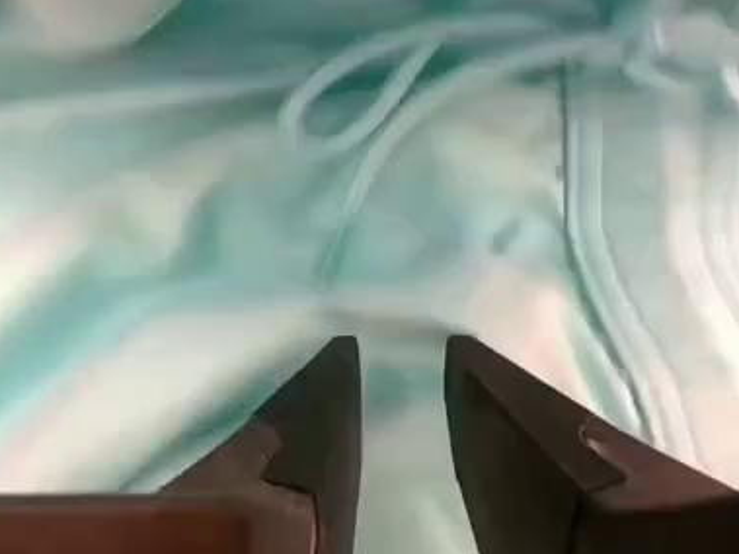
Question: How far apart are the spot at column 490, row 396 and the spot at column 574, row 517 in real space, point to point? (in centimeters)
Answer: about 2.4 centimeters

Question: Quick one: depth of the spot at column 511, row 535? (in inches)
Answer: about 3.1 inches

